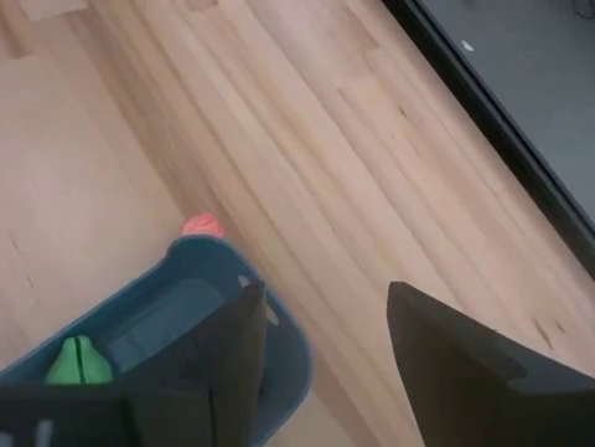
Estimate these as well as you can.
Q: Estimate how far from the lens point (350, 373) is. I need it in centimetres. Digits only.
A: 26.9
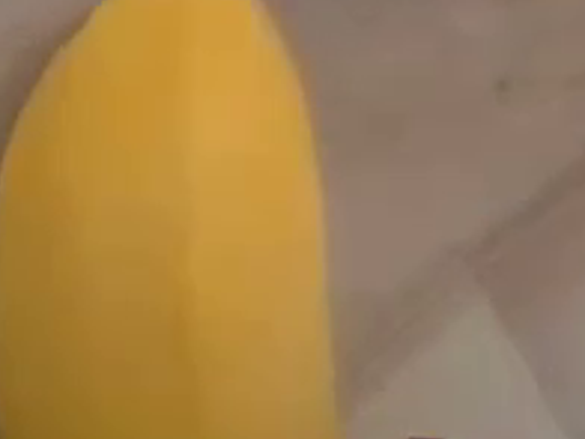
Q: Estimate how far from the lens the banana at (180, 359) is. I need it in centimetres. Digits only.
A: 8.2
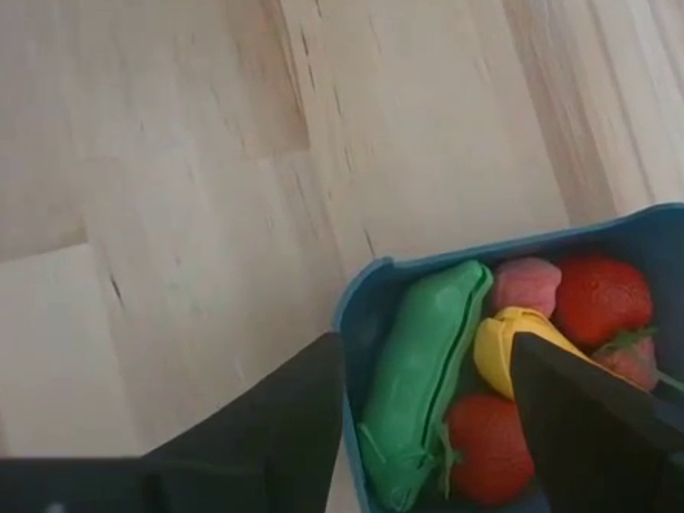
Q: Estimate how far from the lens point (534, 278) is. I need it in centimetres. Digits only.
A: 19.2
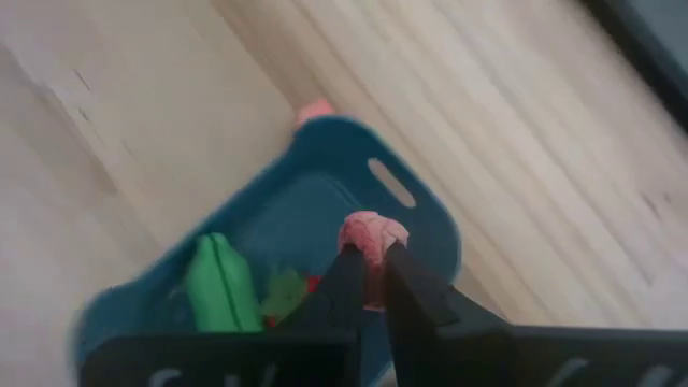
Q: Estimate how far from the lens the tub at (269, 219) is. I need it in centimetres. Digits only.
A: 20.3
